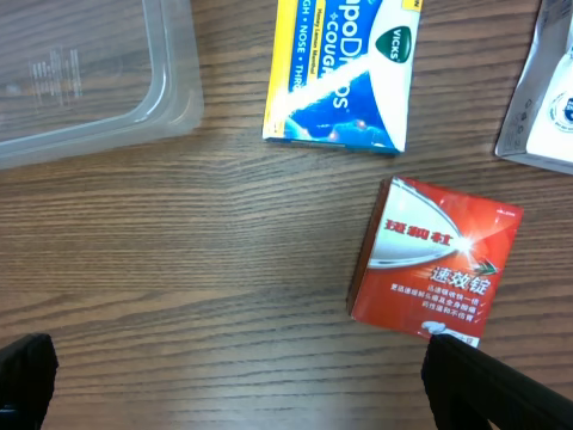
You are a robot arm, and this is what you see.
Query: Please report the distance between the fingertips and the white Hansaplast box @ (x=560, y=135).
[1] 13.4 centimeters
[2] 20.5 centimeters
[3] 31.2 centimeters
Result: 2
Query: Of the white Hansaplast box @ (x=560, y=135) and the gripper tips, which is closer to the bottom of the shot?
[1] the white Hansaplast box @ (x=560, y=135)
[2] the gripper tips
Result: 2
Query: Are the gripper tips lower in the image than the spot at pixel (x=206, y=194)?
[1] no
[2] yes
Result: 2
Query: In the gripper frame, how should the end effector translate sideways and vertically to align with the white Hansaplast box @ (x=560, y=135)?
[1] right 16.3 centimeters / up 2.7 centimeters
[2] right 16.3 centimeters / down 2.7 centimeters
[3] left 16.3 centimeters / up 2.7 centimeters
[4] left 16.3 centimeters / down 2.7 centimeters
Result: 1
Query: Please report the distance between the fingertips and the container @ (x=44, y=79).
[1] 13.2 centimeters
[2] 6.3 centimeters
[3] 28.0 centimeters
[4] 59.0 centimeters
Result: 3
